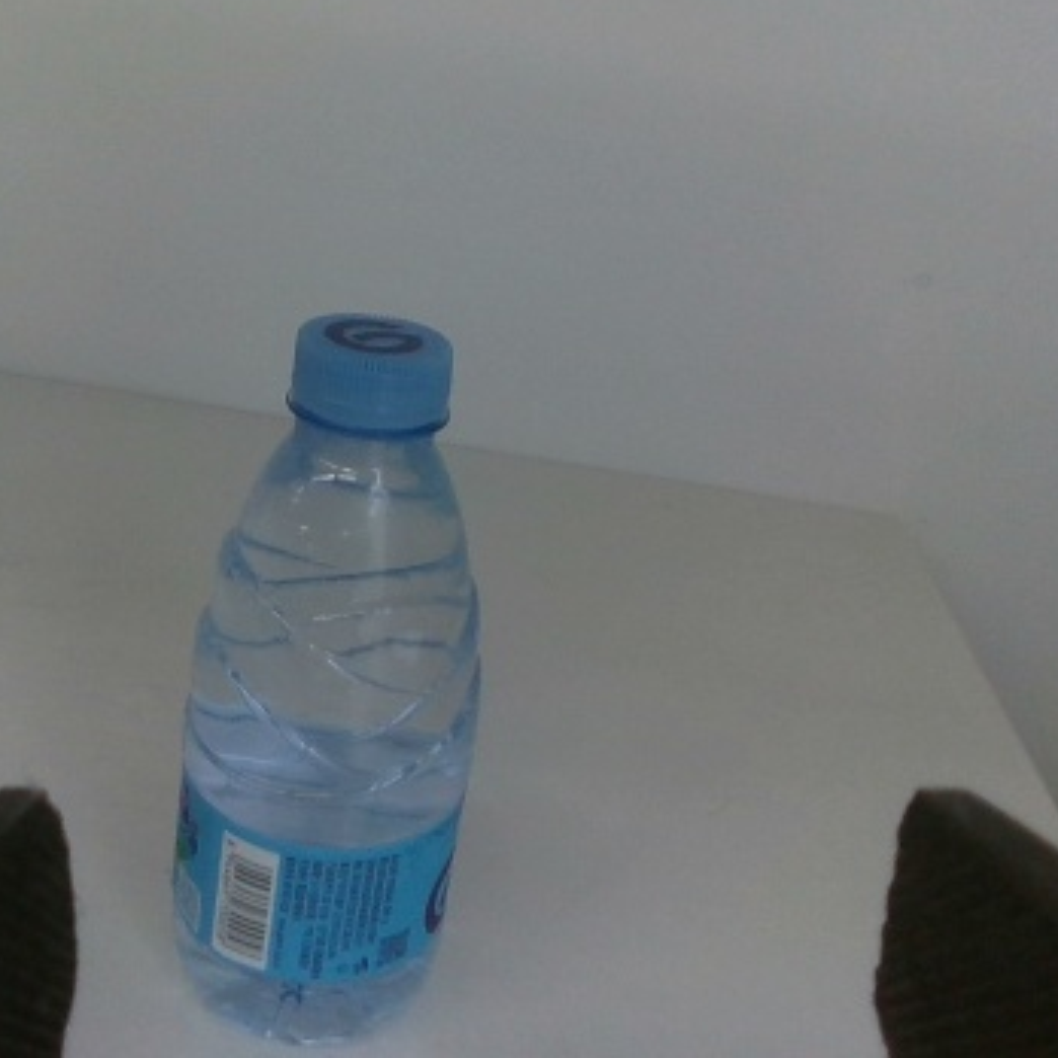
Question: Give me the width of the blue cap, please. I need it in cm. Roughly is fine.
Answer: 3 centimetres

Question: what depth is the bottle at x=332, y=703 at
I need it in cm. Roughly is fine.
Answer: 28 centimetres

